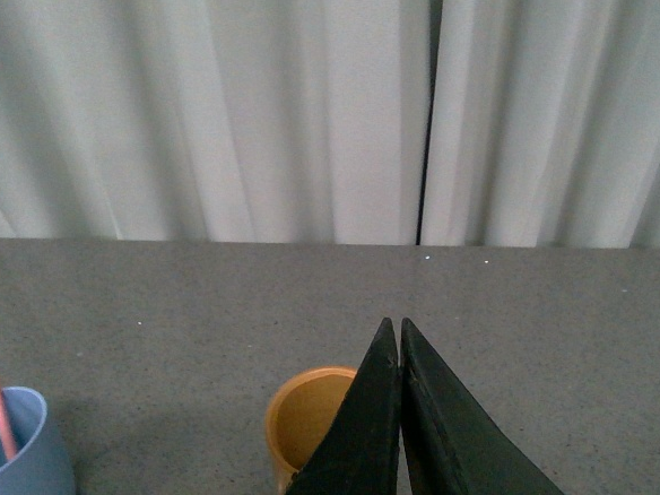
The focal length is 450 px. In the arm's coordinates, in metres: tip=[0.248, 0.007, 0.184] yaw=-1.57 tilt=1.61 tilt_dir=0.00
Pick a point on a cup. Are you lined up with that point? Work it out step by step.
Cup: at (28, 450)
Going straight down, the gripper lands: below the image
Gap right in the image ≈ -0.212 m
Gap up in the image ≈ 0.103 m
Image right, in the arm's axes = (cos(yaw), sin(yaw)) = (cos(-1.57), sin(-1.57)) = (0.001, -1.000)
Image up, in the arm's axes = (-sin(yaw), cos(yaw)) = (1.000, 0.001)
Move = gap right * image right + gap up * image up = -0.212 * (0.001, -1.000) + 0.103 * (1.000, 0.001) = (0.103, 0.212) m
Goal = tip + move = (0.248, 0.007) + (0.103, 0.212) = (0.351, 0.219) m
Distance to move = sqrt(0.103^2 + 0.212^2) = 0.236 m
Lined up (within 0.02 m)? 0.236 >= 0.02, so no
